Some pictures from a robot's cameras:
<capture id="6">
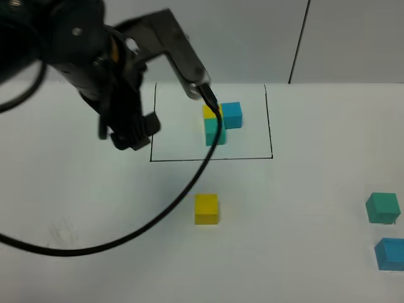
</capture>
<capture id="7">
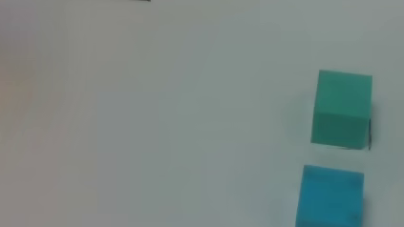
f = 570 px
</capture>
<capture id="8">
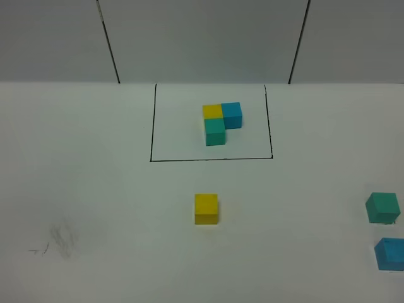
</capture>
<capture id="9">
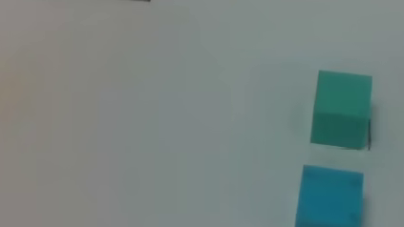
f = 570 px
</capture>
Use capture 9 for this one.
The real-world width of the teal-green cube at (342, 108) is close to 1.5 in.
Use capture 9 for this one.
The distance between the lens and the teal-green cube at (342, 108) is 15.7 in.
